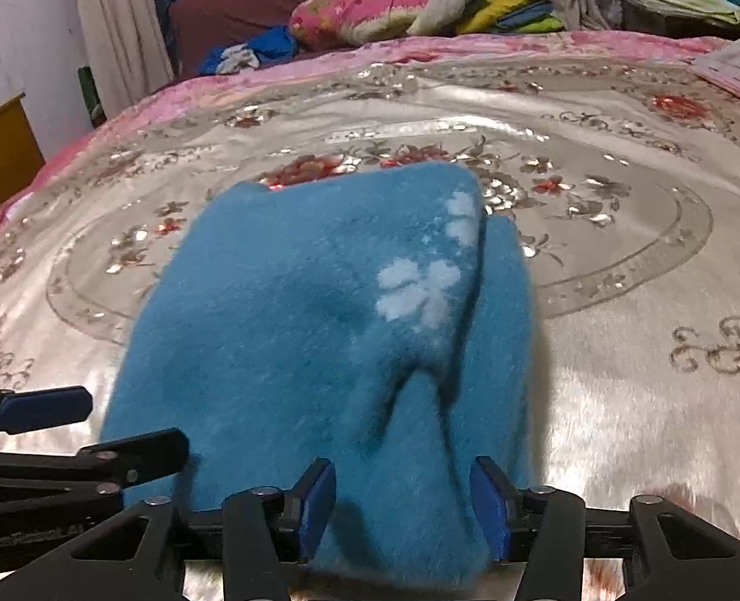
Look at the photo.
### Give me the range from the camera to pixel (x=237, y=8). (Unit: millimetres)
1943 millimetres from the camera.

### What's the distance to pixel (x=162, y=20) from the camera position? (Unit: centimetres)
Maybe 200.0 centimetres.

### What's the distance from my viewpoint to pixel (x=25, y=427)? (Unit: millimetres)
About 184 millimetres from the camera.

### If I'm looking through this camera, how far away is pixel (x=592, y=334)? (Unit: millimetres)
279 millimetres from the camera.

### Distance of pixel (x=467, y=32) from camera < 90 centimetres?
no

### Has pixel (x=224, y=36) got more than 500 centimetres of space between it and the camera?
no

